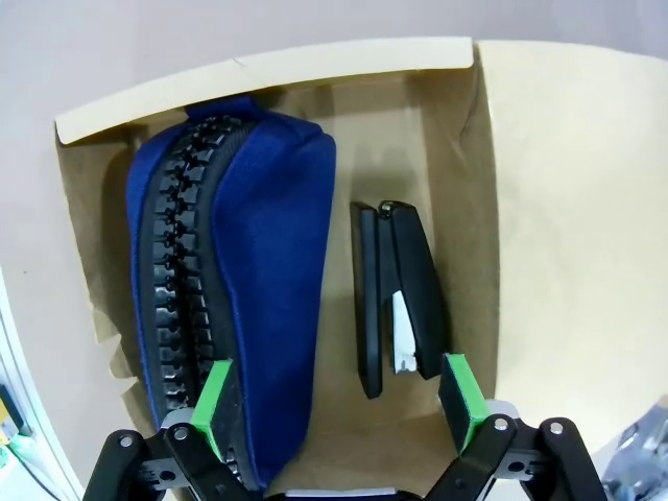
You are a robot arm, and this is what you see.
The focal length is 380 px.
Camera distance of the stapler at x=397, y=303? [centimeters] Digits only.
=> 22.1
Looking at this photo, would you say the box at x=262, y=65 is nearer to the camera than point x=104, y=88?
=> Yes.
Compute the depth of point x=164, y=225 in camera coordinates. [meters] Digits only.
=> 0.129
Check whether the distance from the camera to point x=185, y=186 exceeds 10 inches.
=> No.
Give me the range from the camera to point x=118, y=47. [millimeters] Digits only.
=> 190
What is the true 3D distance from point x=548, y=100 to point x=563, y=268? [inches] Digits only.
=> 3.0
